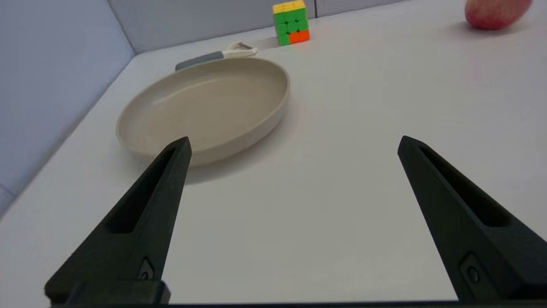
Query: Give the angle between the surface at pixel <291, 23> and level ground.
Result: 89°
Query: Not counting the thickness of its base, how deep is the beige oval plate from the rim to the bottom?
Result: 2.8cm
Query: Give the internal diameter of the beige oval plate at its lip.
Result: 20.4cm
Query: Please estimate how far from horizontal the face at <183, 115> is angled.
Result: 1°
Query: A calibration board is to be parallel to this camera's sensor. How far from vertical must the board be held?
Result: 41°
